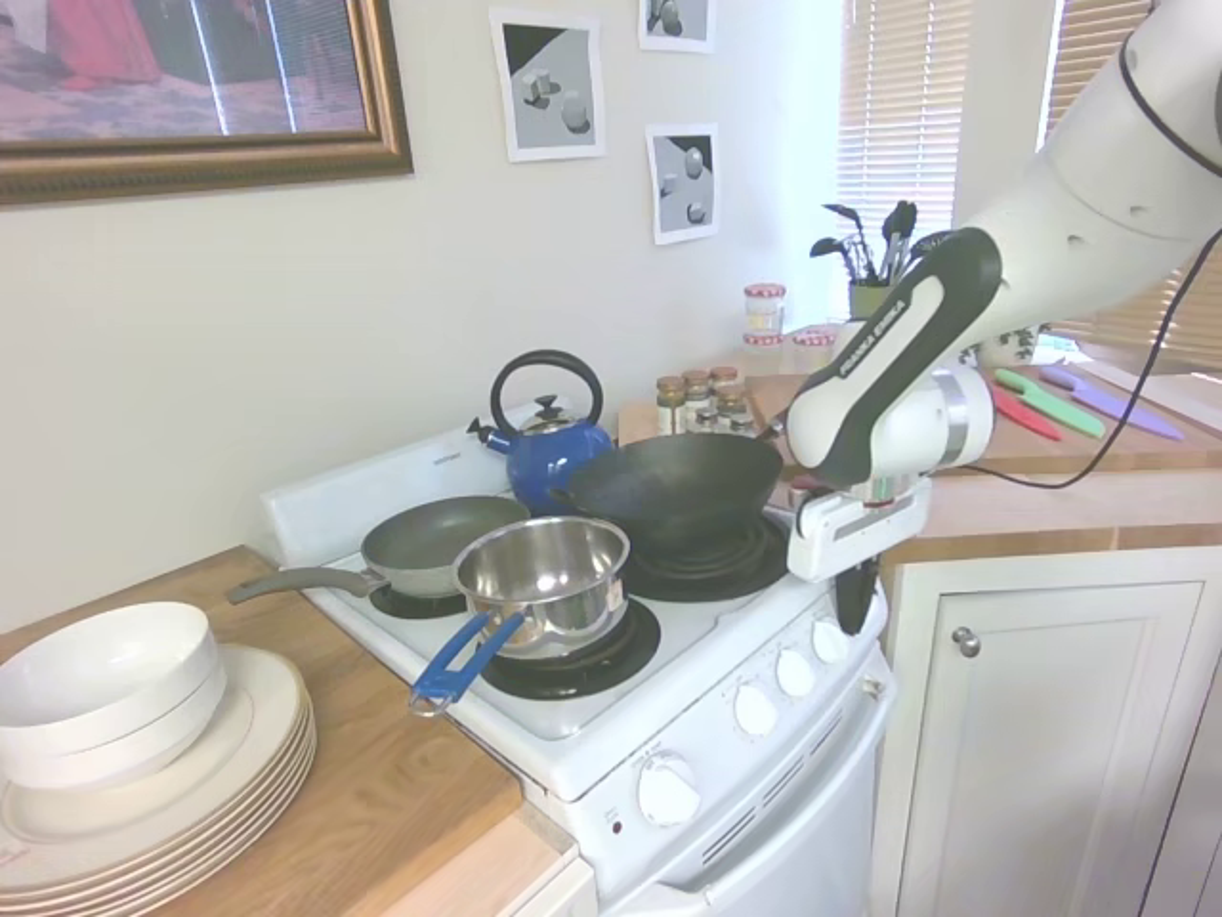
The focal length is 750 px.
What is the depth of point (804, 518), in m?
0.732
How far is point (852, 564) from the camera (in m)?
0.788
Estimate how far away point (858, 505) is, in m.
0.755
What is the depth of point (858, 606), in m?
0.816
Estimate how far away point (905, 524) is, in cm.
81.7
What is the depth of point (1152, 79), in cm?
39.0
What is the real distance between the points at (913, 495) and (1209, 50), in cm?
51.1
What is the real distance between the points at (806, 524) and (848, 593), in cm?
12.9
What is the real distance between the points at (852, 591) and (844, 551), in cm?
6.8
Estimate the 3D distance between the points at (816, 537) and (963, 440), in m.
0.166
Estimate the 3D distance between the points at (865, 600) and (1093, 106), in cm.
53.3
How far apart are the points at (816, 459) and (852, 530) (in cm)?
17.1
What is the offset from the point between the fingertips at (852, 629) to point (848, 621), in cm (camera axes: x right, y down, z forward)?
-0.8, -1.1, -1.2
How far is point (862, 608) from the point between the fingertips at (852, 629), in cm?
3.4
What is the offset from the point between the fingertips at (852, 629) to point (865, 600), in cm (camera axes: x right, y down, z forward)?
0.8, -3.6, -1.9
